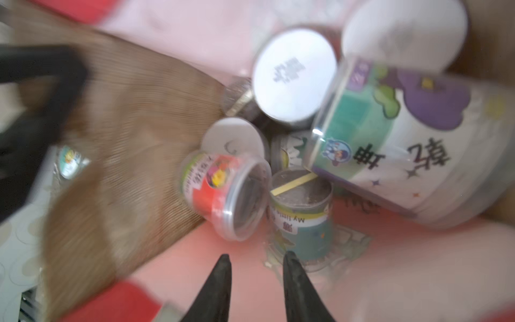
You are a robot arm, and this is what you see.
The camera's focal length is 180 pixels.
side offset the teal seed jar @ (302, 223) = 33 mm to the right
